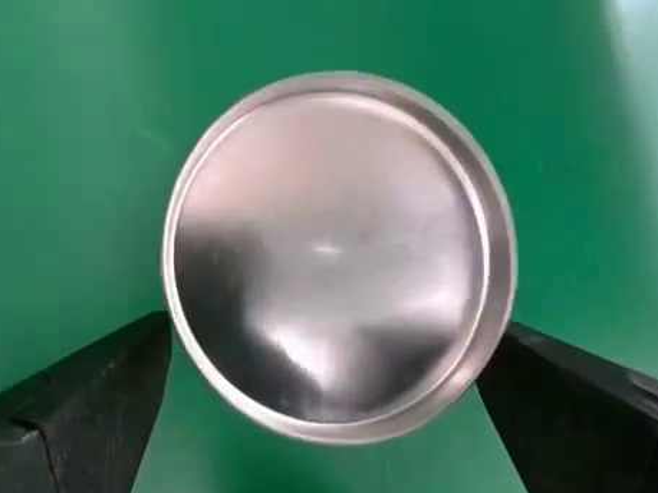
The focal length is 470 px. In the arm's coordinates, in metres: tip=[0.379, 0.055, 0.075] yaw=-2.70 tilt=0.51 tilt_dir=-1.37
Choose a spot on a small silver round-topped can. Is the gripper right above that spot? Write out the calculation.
Small silver round-topped can: at (339, 273)
Spot straight below the gripper: (333, 336)
Offset right in the picture ≈ -0.003 m
Offset up in the picture ≈ 0.013 m
Picture right, in the arm's axes = (cos(yaw), sin(yaw)) = (cos(-2.70), sin(-2.70)) = (-0.904, -0.427)
Picture up, in the arm's axes = (-sin(yaw), cos(yaw)) = (0.427, -0.904)
Move = offset right × picture right + offset up × picture up = -0.003 × (-0.904, -0.427) + 0.013 × (0.427, -0.904) = (0.008, -0.010) m
Goal = tip + move = (0.379, 0.055) + (0.008, -0.010) = (0.387, 0.045) m
Distance to move = √(0.008² + (-0.010)²) = 0.013 m
Lined up (within 0.02 m)? 0.013 < 0.02, so yes
